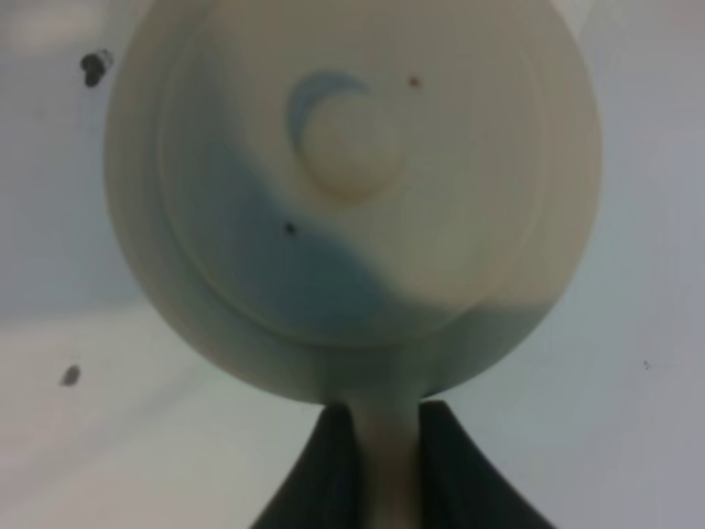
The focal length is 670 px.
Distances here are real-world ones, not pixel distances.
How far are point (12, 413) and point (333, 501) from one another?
0.496 feet

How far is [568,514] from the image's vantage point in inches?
12.11

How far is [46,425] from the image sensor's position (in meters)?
0.206

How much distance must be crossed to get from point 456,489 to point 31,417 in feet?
0.527

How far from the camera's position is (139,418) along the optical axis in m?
0.221

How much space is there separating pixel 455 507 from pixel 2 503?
0.594ft

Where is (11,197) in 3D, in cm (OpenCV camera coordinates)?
(-8.7, -1.7, 17.3)

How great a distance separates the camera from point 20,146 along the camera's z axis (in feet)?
0.549

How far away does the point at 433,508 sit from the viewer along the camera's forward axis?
96mm

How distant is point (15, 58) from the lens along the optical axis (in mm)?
157

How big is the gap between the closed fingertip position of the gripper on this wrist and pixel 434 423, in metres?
0.019

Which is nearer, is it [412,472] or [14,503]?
[412,472]

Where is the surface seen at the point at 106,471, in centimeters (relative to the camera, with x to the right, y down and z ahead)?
(-8.3, 6.9, 22.6)

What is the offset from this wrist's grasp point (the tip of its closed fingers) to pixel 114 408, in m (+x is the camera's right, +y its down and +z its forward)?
(-0.079, 0.016, 0.095)

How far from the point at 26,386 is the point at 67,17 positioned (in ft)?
0.344

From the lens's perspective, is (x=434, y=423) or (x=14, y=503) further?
(x=14, y=503)

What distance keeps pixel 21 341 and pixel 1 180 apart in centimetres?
4.8

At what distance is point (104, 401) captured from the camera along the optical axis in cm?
21.2

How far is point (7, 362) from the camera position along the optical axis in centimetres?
19.3

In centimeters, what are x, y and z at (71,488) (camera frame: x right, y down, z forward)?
(-9.3, 7.3, 22.2)

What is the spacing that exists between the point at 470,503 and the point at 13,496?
0.181 metres

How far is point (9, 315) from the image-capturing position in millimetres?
186
